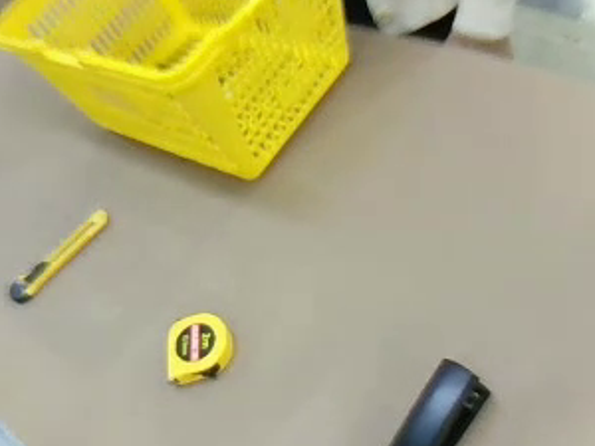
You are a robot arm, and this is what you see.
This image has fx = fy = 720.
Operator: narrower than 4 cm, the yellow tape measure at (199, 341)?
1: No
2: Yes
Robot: 1
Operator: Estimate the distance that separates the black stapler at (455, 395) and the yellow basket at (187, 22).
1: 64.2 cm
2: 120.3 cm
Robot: 1
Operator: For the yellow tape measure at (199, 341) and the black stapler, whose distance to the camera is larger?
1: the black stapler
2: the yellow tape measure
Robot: 2
